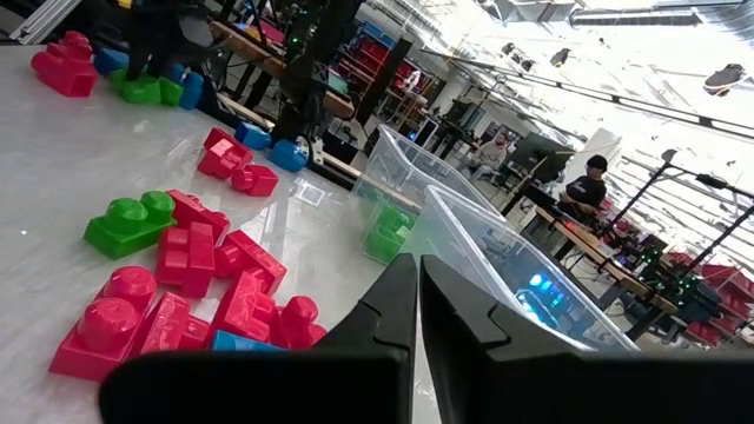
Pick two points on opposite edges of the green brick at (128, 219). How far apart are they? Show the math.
Actual size: about 4.4 cm
Edges: (119, 199), (141, 248)
Size in pixels = sqrt((141 - 119)^2 + (248 - 199)^2) = 54 px
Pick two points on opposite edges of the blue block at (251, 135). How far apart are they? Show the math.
Actual size: about 6.2 cm
Edges: (236, 128), (269, 145)
Size in pixels = sqrt((269 - 236)^2 + (145 - 128)^2) = 37 px
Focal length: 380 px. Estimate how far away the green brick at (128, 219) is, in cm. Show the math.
Distance = focal length * actual size / size in pixels = 380 * 4.4 / 54 = 31.0 cm
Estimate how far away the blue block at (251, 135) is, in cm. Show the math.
Distance = focal length * actual size / size in pixels = 380 * 6.2 / 37 = 63.7 cm
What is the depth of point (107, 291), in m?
0.23
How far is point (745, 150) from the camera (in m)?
3.99
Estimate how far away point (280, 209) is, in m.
0.54
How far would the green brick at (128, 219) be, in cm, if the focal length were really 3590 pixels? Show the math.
Distance = focal length * actual size / size in pixels = 3590 * 4.4 / 54 = 292.5 cm
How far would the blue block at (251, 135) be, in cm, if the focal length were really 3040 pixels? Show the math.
Distance = focal length * actual size / size in pixels = 3040 * 6.2 / 37 = 509.4 cm
